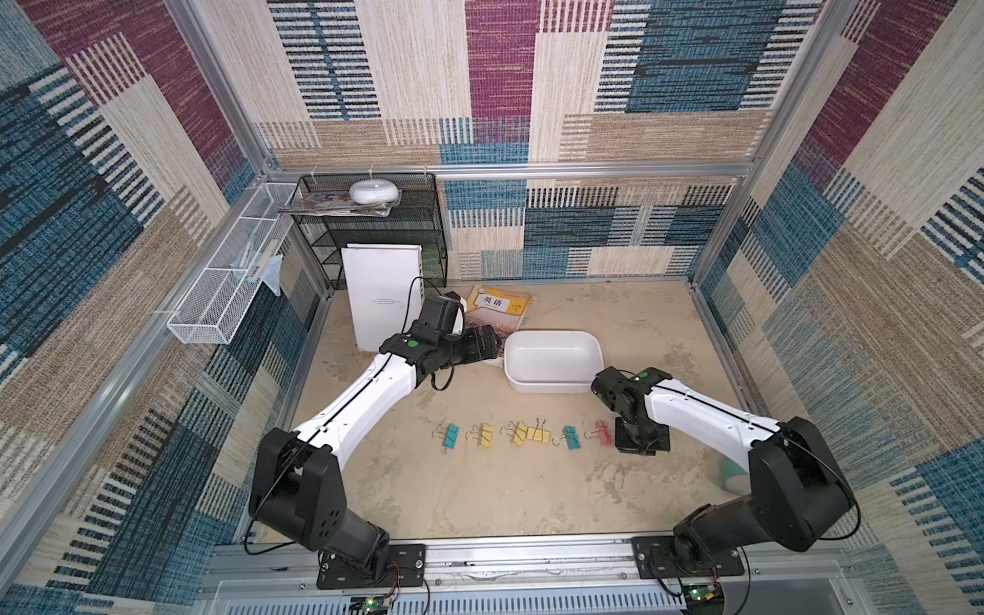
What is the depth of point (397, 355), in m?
0.582
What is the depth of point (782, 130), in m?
0.877
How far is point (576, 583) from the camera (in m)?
0.729
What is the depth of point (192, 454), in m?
0.726
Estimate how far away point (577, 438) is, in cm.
90.8
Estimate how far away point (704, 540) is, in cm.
62.7
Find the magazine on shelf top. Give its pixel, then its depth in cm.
(340, 203), 92.0 cm
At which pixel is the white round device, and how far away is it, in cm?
(371, 191), 87.5 cm
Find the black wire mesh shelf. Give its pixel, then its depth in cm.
(415, 220), 110.0 cm
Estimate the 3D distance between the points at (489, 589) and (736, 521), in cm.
45.2
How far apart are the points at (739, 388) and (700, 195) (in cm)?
52.8
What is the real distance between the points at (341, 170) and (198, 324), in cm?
46.9
